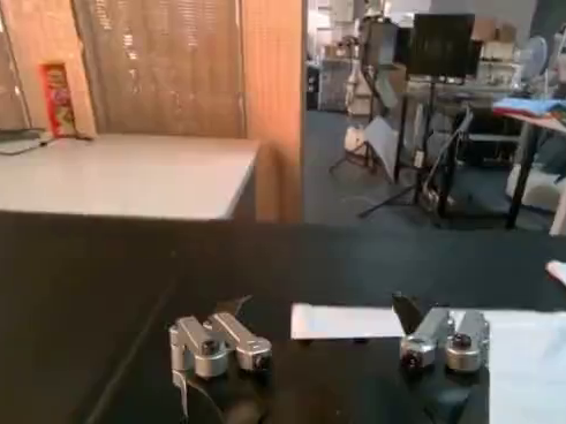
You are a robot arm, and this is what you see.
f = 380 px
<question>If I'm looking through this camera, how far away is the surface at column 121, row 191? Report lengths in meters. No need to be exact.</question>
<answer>About 0.8 m</answer>
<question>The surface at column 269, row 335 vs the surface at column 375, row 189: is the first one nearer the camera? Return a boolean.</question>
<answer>True</answer>
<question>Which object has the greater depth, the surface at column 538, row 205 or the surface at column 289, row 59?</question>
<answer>The surface at column 538, row 205</answer>
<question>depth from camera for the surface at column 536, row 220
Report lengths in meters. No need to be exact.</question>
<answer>About 2.6 m</answer>
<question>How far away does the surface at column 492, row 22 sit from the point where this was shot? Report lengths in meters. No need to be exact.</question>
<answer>About 6.5 m</answer>
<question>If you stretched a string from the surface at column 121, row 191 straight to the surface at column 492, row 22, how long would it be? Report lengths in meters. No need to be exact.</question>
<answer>About 7.8 m</answer>
